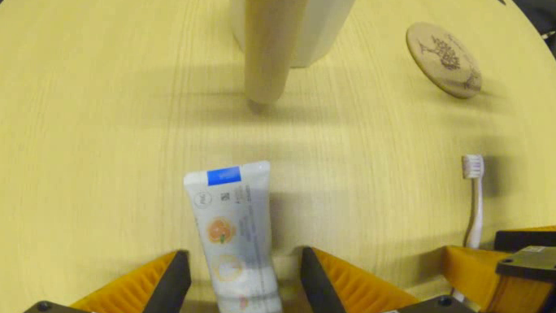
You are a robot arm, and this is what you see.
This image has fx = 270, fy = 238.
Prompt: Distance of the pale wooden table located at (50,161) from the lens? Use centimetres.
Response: That's 15 cm.

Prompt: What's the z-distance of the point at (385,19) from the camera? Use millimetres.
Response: That's 225 mm.

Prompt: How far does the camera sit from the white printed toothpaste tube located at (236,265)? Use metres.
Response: Roughly 0.14 m.

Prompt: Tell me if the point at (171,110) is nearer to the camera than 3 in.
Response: No.

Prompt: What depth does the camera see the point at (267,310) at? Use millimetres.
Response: Roughly 137 mm from the viewpoint.

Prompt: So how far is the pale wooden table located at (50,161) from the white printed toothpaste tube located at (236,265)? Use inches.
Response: Approximately 7 in.

